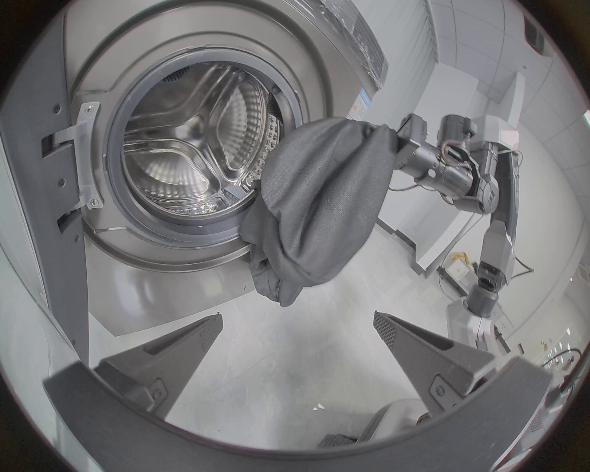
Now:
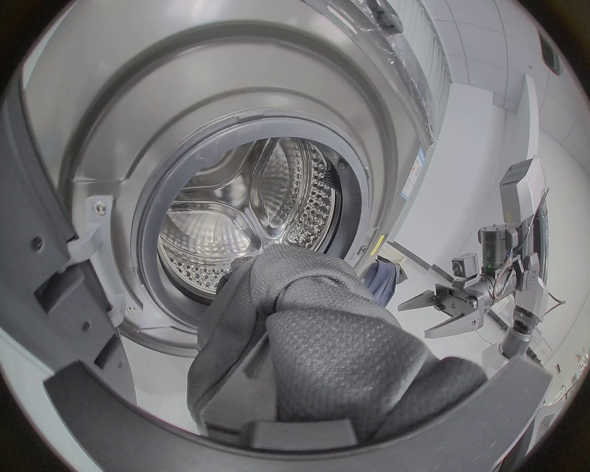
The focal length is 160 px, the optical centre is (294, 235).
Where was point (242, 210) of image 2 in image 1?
[201, 150]
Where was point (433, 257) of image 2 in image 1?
[397, 223]
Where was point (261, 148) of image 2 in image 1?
[219, 93]
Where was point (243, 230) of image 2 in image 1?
[202, 170]
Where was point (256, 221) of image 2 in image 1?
[214, 161]
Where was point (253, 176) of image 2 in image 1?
[211, 117]
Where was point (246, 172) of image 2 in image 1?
[205, 114]
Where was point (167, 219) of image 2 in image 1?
[131, 160]
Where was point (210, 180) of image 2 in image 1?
[170, 120]
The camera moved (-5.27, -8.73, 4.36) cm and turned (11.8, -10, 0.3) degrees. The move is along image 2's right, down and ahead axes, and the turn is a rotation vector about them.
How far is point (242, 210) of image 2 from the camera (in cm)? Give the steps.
In image 1: (201, 150)
Lens distortion: too large to triangulate
Depth ≈ 44.3 cm
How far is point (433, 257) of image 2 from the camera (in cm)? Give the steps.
In image 1: (397, 223)
Lens distortion: too large to triangulate
Depth ≈ 171.7 cm
